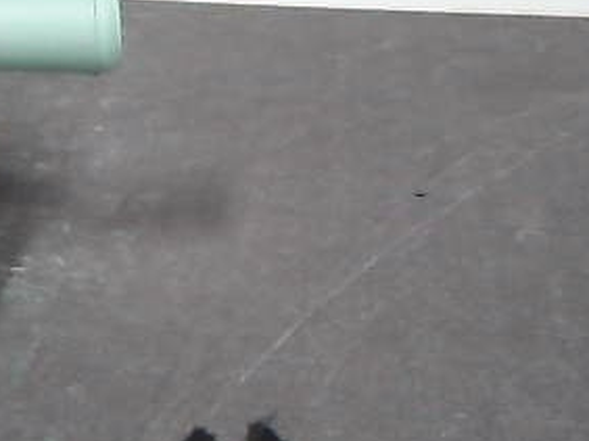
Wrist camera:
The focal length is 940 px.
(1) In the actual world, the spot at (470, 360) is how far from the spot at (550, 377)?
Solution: around 2.8 cm
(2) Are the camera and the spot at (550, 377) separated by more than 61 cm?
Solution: no
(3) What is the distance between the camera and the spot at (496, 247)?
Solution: around 42.3 cm
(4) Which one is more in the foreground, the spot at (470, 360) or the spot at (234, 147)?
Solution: the spot at (470, 360)
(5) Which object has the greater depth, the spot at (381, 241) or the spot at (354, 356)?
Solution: the spot at (381, 241)
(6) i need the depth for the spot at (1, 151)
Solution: around 47.7 cm
